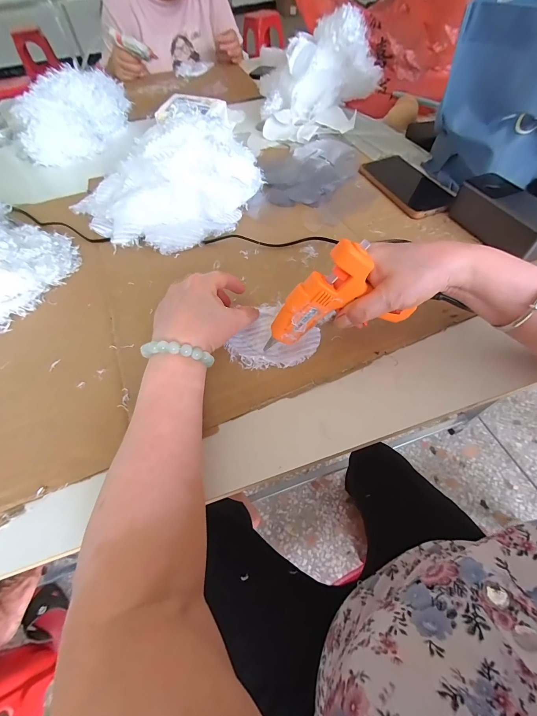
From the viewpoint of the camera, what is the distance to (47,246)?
41.1 cm

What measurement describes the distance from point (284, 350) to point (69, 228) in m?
0.406

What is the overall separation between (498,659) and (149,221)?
0.529 meters

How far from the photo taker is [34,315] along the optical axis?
378mm

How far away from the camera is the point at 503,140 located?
1.363 feet

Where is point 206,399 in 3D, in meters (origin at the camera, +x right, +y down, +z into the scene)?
(-0.061, 0.042, 0.298)

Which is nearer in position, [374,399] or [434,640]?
[434,640]

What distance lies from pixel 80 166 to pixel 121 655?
81.9cm

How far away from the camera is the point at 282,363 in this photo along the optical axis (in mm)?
313

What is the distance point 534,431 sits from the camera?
3.490ft

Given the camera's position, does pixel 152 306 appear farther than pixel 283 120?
No

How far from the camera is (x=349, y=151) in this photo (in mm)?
577

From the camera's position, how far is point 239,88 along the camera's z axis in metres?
0.889

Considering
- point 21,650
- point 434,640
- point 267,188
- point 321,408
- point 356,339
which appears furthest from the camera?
point 21,650

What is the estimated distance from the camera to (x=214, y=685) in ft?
0.450

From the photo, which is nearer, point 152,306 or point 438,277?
point 438,277

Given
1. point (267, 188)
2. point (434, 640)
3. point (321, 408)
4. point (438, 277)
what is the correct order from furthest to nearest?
point (267, 188), point (321, 408), point (438, 277), point (434, 640)

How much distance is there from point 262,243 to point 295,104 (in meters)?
0.419

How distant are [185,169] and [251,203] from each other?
110 millimetres

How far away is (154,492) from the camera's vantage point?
0.197m

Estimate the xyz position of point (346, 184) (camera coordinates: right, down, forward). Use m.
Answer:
(0.131, -0.289, 0.502)

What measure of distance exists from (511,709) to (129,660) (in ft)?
0.580

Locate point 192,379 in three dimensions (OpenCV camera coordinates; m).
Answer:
(-0.062, 0.017, 0.246)
